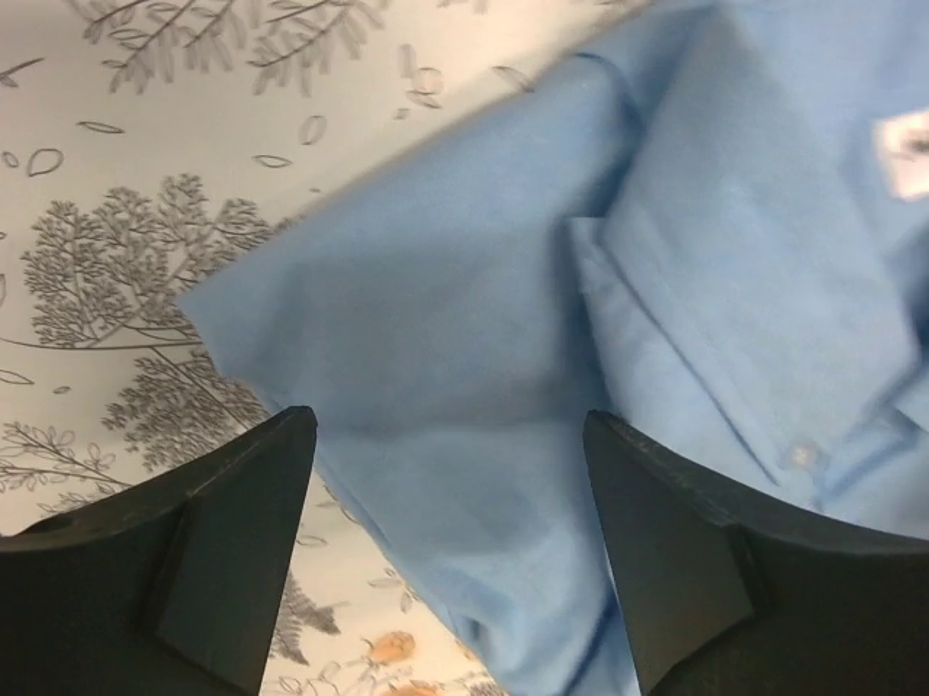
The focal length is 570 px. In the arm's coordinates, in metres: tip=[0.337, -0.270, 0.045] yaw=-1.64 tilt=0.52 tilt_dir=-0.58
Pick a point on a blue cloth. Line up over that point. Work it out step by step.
Blue cloth: pixel (665, 238)
Going straight down, the gripper lands at: (438, 402)
Error right in the image ~ 0.045 m
Error up in the image ~ 0.050 m
Image right, in the arm's axes = (cos(yaw), sin(yaw)) = (cos(-1.64), sin(-1.64)) = (-0.069, -0.998)
Image up, in the arm's axes = (-sin(yaw), cos(yaw)) = (0.998, -0.069)
Move = error right * image right + error up * image up = 0.045 * (-0.069, -0.998) + 0.050 * (0.998, -0.069) = (0.047, -0.048) m
New position = tip + move = (0.337, -0.270) + (0.047, -0.048) = (0.384, -0.318) m
Distance to move = sqrt(0.047**2 + (-0.048)**2) = 0.067 m
Lined up before the move (within 0.02 m)? 0.067 >= 0.02, so no
